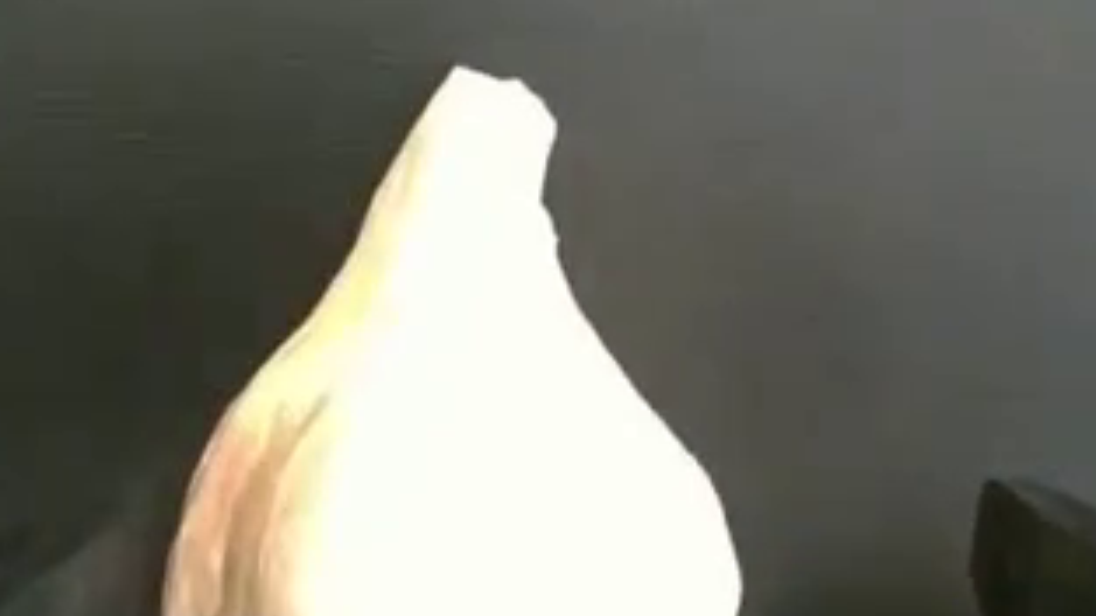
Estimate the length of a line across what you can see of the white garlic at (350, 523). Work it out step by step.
Physical size ≈ 4.3 cm
Edge pixels: (166, 603), (641, 398)
Size in pixels = √((641 − 166)² + (603 − 398)²) = 517 px
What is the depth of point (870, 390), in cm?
12.3
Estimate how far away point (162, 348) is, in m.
0.12
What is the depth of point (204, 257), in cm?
11.4
